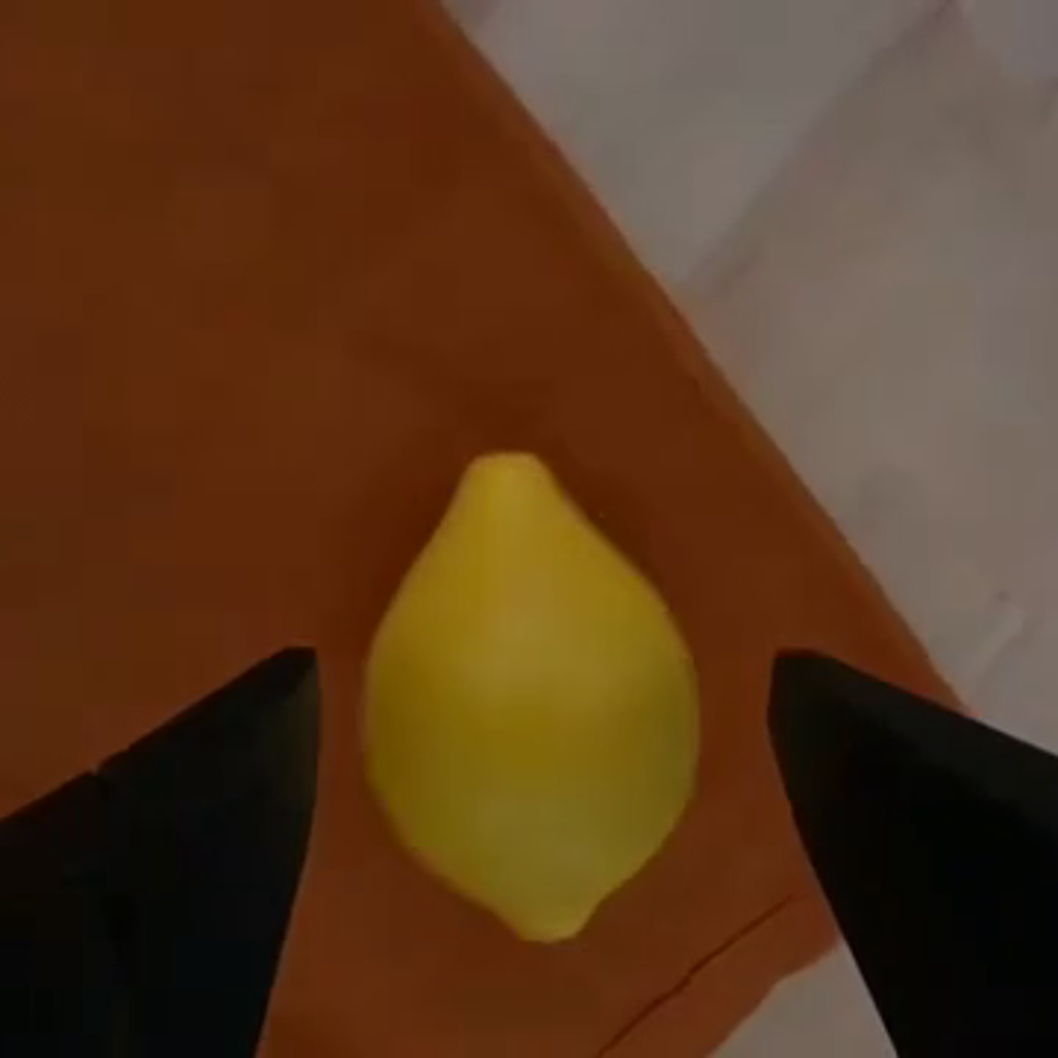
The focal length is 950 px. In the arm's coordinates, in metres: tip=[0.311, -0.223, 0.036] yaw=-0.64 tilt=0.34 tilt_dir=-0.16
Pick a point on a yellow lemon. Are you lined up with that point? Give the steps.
Yellow lemon: at (533, 700)
Going straight down, the gripper lands at: (508, 664)
Error right in the image ≈ 0.004 m
Error up in the image ≈ -0.005 m
Image right, in the arm's axes = (cos(yaw), sin(yaw)) = (cos(-0.64), sin(-0.64)) = (0.802, -0.597)
Image up, in the arm's axes = (-sin(yaw), cos(yaw)) = (0.597, 0.802)
Move = error right · image right + error up · image up = 0.004 · (0.802, -0.597) + (-0.005) · (0.597, 0.802) = (0.000, -0.006) m
Target = tip + move = (0.311, -0.223) + (0.000, -0.006) = (0.311, -0.229) m
Distance to move = √(0.000² + (-0.006)²) = 0.006 m
Lined up (within 0.02 m)? 0.006 < 0.02, so yes
